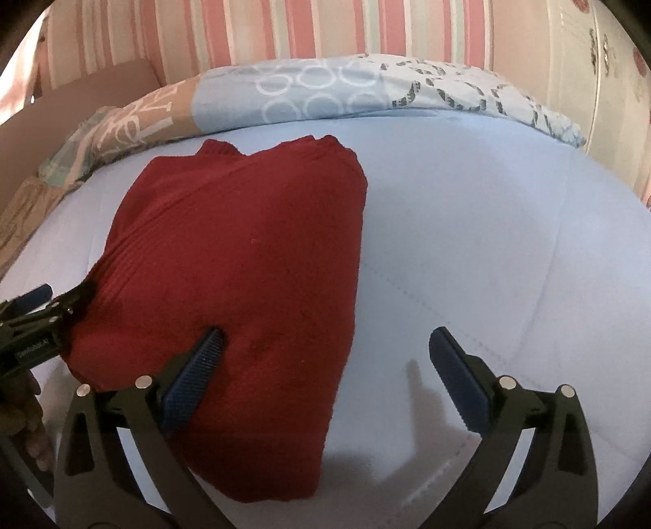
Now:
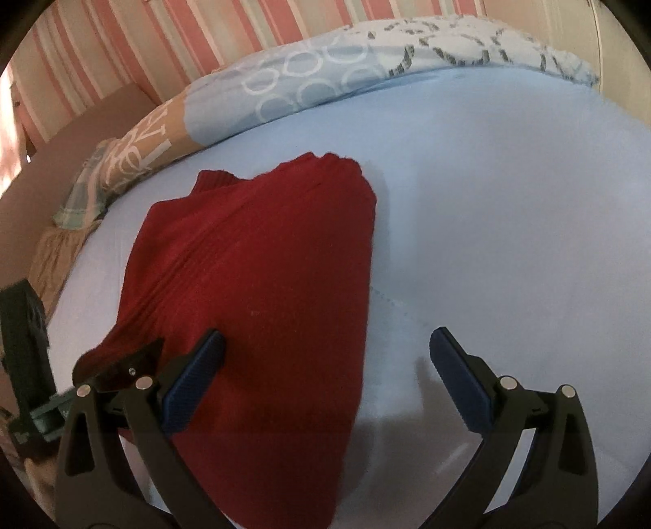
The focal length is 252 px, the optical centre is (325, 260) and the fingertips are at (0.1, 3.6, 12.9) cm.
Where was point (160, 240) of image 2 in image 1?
[157, 188]
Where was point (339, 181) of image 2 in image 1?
[337, 158]
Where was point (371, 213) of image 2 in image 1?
[363, 192]
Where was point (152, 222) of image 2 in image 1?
[150, 173]
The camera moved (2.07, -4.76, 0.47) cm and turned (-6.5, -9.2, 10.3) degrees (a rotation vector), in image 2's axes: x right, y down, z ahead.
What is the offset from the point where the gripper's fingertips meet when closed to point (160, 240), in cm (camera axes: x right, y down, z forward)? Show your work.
Same point in image 1: (157, 188)
Lens distortion: too large to triangulate
Estimated depth ≈ 18.4 cm
Right of the camera ≈ -14.2 cm
Down from the camera ≈ -1.7 cm
Offset = (right, down, depth) − fingertips = (-14.2, -1.7, 18.4) − (0.1, 3.6, 12.9) = (-14.3, -5.3, 5.5) cm
Between the fingers? no
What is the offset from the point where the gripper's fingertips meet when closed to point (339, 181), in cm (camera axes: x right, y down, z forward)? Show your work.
Same point in image 1: (337, 158)
Lens distortion: small
Without the rotation = (337, 158) rotated by (6.5, 9.2, -10.3) degrees = (357, 117)
Disparity in y = 117 − 181 = -64 px
Pixels from centre = 117 − 260 = -143 px
Depth = (focal length × move down − pixels from centre × move ahead) ÷ disparity = (252 × (-4.76) − (-143) × 0.47) ÷ (-64) = (-1199.52 − (-67.21)) ÷ (-64) = -1132.31 ÷ (-64) = 17.7 cm
Right of the camera ≈ 1.0 cm
Down from the camera ≈ -5.8 cm
Offset = (right, down, depth) − fingertips = (1.0, -5.8, 17.7) − (0.1, 3.6, 12.9) = (0.9, -9.4, 4.8) cm
Between the fingers? no
